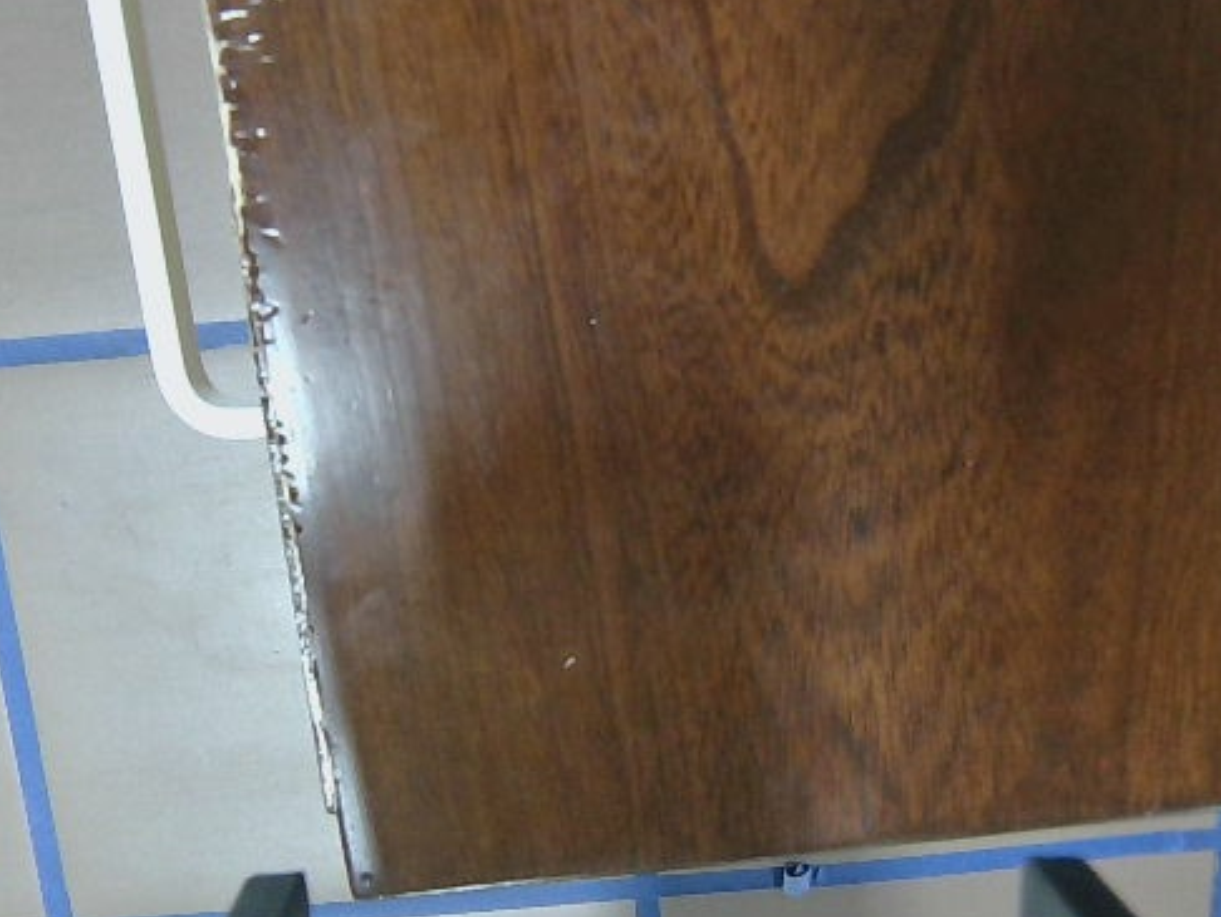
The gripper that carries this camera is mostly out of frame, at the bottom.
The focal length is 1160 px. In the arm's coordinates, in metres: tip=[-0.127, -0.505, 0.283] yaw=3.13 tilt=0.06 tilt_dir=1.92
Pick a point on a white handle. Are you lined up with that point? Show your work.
White handle: at (189, 393)
Spot straight below the gripper: (622, 693)
Gap right in the image: about -0.098 m
Gap up in the image: about 0.059 m
Image right, in the arm's axes = (cos(yaw), sin(yaw)) = (cos(3.13), sin(3.13)) = (-1.000, 0.012)
Image up, in the arm's axes = (-sin(yaw), cos(yaw)) = (-0.012, -1.000)
Move = gap right * image right + gap up * image up = -0.098 * (-1.000, 0.012) + 0.059 * (-0.012, -1.000) = (0.097, -0.060) m
New position = tip + move = (-0.127, -0.505) + (0.097, -0.060) = (-0.030, -0.565) m
Length of the move = sqrt(0.097^2 + (-0.060)^2) = 0.114 m
Lined up (within 0.02 m)? 0.114 >= 0.02, so no
